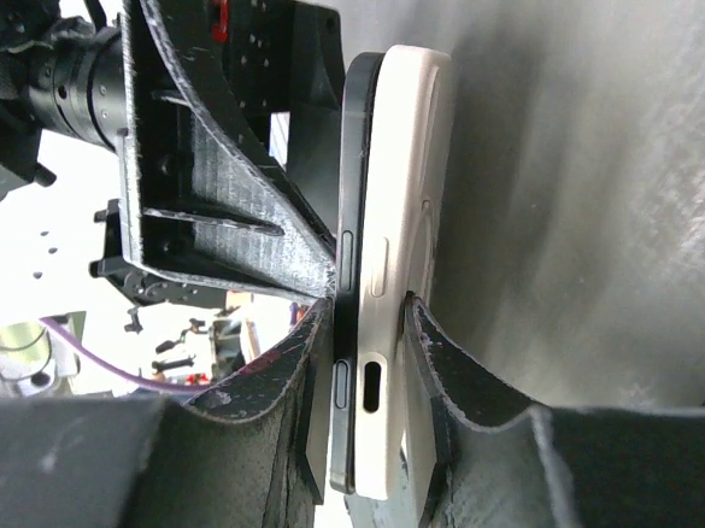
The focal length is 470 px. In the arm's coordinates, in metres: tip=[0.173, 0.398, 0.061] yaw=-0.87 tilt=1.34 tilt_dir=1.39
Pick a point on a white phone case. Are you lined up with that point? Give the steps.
White phone case: pixel (415, 99)
Where the gripper would land if it went straight down: (493, 300)
Error right in the image ≈ 0.029 m (measured parallel to the ground, though from here the point appears left of the landing spot)
Error up in the image ≈ 0.057 m
Image right, in the arm's axes = (cos(yaw), sin(yaw)) = (cos(-0.87), sin(-0.87)) = (0.645, -0.764)
Image up, in the arm's axes = (-sin(yaw), cos(yaw)) = (0.764, 0.645)
Move = error right × image right + error up × image up = 0.029 × (0.645, -0.764) + 0.057 × (0.764, 0.645) = (0.062, 0.015) m
Goal = tip + move = (0.173, 0.398) + (0.062, 0.015) = (0.235, 0.413) m
Length of the move = √(0.062² + 0.015²) = 0.064 m
Lined up (within 0.02 m)? 0.064 ≥ 0.02, so no
